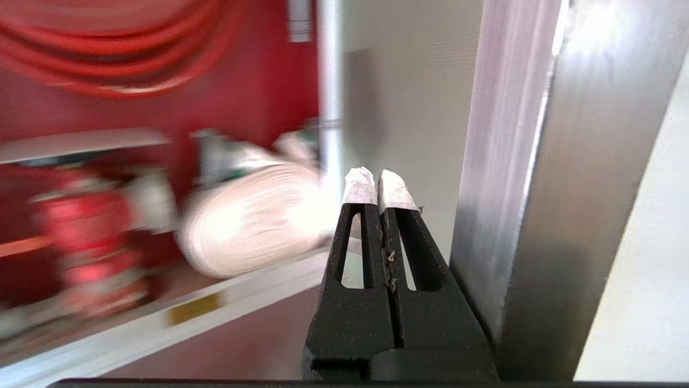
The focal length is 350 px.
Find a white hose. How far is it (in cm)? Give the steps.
Pixel: (252, 222)
Edge pixels: (238, 178), (267, 264)
Size in the image = sqrt((267 - 238)^2 + (264 - 178)^2) = 91 px
Physical size: about 18.1 cm
Distance = focal length * physical size / size in the image = 350 * 18.1 / 91 = 69.6 cm
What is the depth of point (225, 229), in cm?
63.0
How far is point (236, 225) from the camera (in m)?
0.641
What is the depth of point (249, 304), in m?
0.656
